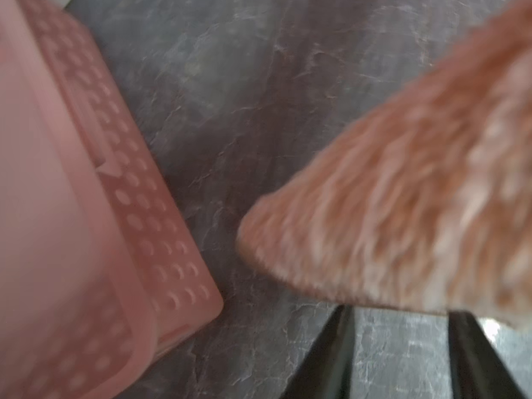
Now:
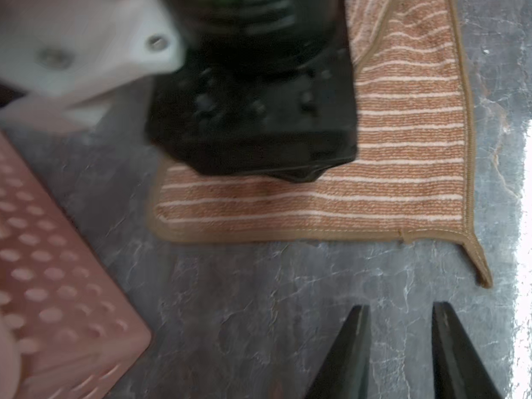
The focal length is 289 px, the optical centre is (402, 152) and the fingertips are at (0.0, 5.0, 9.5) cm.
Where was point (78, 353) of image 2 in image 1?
[177, 322]
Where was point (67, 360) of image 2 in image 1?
[175, 330]
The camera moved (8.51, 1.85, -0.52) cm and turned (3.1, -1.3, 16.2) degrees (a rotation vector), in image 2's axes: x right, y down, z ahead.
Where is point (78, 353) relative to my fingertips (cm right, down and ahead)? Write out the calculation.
Match in image 1: (177, 322)
Lens distortion: small
With the camera's turn undone = (177, 322) rotated by (-3.1, 1.3, -16.2) degrees = (238, 398)
Disparity in x = 238 - 78 = 160 px
Pixels from centre = 238 - 402 = -164 px
Depth = (focal length * move right - pixels from centre * move ahead) / disparity = (289 * 8.51 - (-164) * (-0.52)) / 160 = (2459.39 - 85.28) / 160 = 2374.11 / 160 = 14.8 cm
Right of the camera ≈ -16.7 cm
Down from the camera ≈ 9.7 cm
From the fingertips = (right, down, depth) - fingertips = (-16.7, 9.7, 14.8) - (0.0, 5.0, 9.5) = (-16.7, 4.7, 5.3) cm
Between the fingers? no
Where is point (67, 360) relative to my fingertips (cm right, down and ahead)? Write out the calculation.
Match in image 1: (175, 330)
Lens distortion: small
With the camera's turn undone = (175, 330) rotated by (-3.1, 1.3, -16.2) degrees = (238, 407)
Disparity in x = 238 - 67 = 171 px
Pixels from centre = 238 - 402 = -164 px
Depth = (focal length * move right - pixels from centre * move ahead) / disparity = (289 * 8.51 - (-164) * (-0.52)) / 171 = (2459.39 - 85.28) / 171 = 2374.11 / 171 = 13.9 cm
Right of the camera ≈ -16.2 cm
Down from the camera ≈ 9.4 cm
From the fingertips = (right, down, depth) - fingertips = (-16.2, 9.4, 13.9) - (0.0, 5.0, 9.5) = (-16.2, 4.4, 4.4) cm
Between the fingers? no
